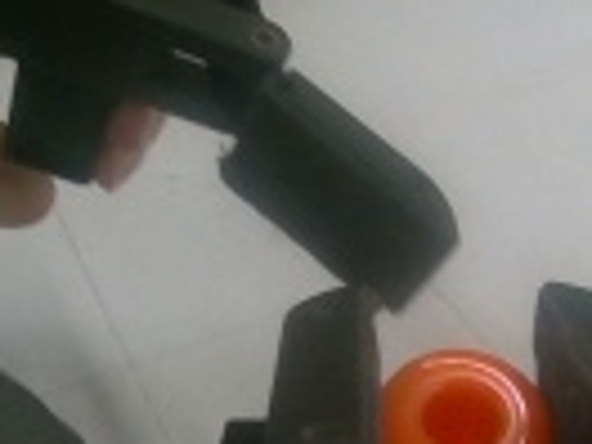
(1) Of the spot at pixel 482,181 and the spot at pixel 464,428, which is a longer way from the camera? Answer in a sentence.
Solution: Given the spot at pixel 482,181 and the spot at pixel 464,428, the farther one from the lens is the spot at pixel 482,181.
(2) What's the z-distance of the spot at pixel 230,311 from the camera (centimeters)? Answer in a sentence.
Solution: The spot at pixel 230,311 appears at a camera distance of 30.0 cm.
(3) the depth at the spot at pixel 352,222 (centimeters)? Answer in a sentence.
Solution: From where the picture was taken, the spot at pixel 352,222 is about 16.4 cm away.
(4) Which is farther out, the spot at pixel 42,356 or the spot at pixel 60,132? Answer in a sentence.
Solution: Comparing how far the spot at pixel 42,356 and the spot at pixel 60,132 are from the camera, the farther is the spot at pixel 42,356.
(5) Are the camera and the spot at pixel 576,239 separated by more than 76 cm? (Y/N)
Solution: N.
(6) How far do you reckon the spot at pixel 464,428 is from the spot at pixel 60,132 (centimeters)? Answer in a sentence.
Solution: The estimated distance from the spot at pixel 60,132 to the spot at pixel 464,428 is 11.6 cm.
